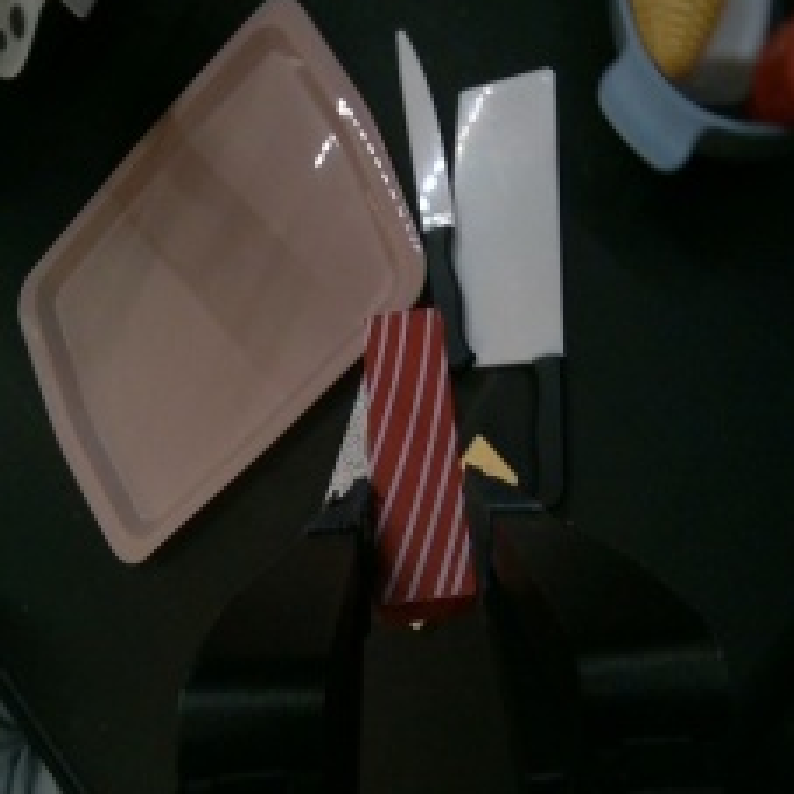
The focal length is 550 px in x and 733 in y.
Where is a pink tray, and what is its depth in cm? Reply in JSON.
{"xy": [236, 264], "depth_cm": 29.5}
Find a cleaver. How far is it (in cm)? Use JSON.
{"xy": [508, 267], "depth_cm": 25.0}
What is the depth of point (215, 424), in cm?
29.5
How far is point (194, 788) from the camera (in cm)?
7.1
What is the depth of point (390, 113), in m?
0.273
